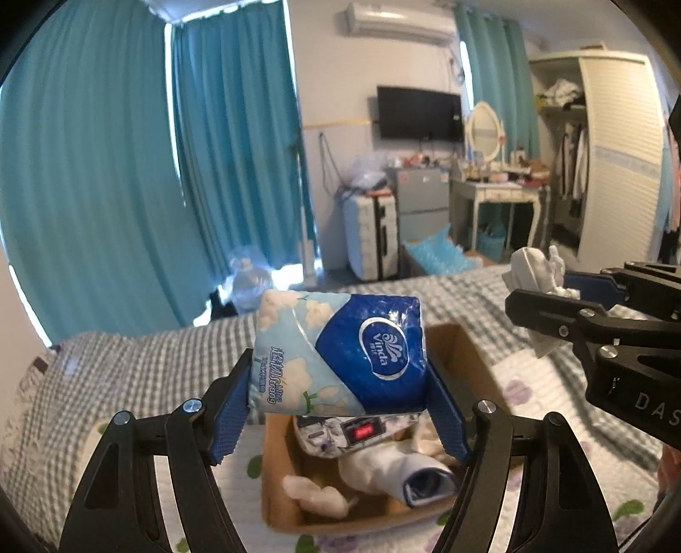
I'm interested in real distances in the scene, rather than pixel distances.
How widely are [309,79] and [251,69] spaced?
45.7 centimetres

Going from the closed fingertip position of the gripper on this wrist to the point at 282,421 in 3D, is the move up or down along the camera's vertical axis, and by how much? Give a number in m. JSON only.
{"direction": "down", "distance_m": 0.097}

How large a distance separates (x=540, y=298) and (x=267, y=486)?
0.21 metres

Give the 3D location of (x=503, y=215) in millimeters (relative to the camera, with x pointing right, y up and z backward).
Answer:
(1530, 644, -2011)

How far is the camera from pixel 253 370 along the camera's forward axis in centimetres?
9.4

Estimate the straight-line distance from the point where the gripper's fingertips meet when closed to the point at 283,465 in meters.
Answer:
0.15

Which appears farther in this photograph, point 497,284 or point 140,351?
point 497,284

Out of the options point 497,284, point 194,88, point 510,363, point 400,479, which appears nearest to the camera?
point 400,479

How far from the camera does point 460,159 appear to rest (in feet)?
5.87

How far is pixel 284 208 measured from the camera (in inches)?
75.42

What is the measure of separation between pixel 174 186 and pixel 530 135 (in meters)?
3.05

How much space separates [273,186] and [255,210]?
0.751 feet

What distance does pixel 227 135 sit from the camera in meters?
1.58

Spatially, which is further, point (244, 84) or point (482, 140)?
point (482, 140)

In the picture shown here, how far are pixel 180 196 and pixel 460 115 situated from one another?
7.294 ft

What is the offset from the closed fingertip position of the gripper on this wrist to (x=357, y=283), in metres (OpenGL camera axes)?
(0.142, 0.051, -1.763)

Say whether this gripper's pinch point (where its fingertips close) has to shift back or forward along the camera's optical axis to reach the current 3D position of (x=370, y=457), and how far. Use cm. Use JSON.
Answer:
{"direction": "forward", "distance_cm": 7.0}

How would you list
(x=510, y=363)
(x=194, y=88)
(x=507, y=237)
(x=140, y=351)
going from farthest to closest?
(x=507, y=237), (x=194, y=88), (x=140, y=351), (x=510, y=363)

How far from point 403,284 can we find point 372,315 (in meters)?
0.42

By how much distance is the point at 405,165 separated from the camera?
1575 millimetres

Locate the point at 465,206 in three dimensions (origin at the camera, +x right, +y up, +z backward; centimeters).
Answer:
(98.1, 61.2, -178.4)

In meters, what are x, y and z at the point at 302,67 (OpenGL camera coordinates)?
(-0.254, 1.576, -1.400)

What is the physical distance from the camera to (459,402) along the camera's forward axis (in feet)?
0.24

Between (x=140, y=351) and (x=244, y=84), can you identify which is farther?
(x=244, y=84)

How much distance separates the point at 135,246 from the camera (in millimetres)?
998

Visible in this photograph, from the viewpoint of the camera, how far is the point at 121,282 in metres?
0.87

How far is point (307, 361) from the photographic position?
9.5 cm
